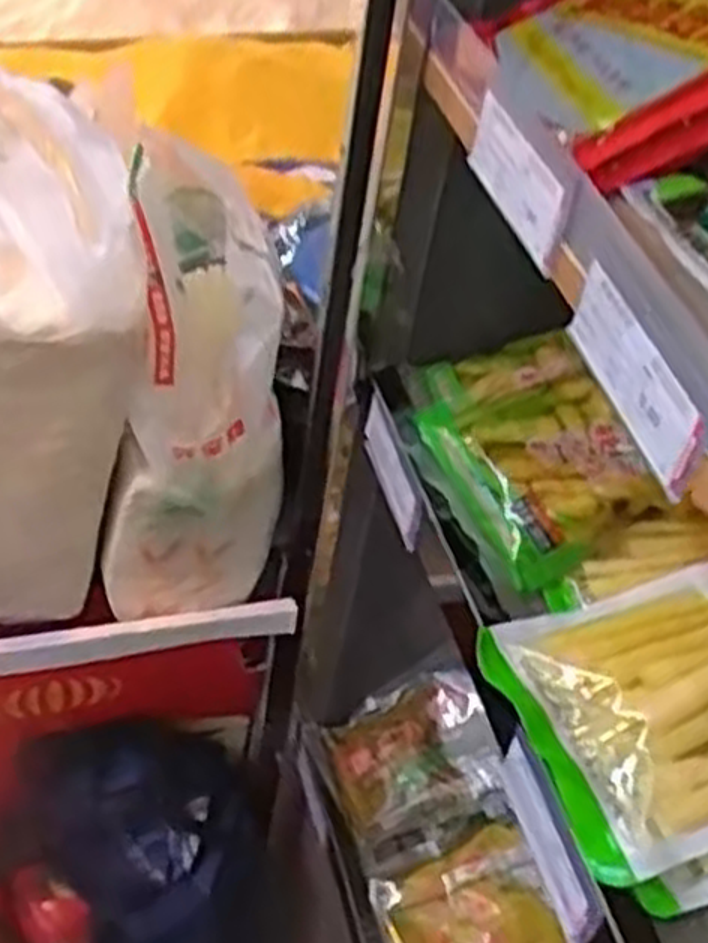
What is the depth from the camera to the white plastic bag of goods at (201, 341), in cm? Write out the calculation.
Opposite edges: (124, 66), (156, 616)
Physical span across the line of sight: about 47.8 cm
Span in the image = sqrt((156 - 124)^2 + (616 - 66)^2) = 551 px
Focal length: about 1080 px
Distance from the camera = focal length * physical span / span in the image = 1080 * 47.8 / 551 = 93.7 cm
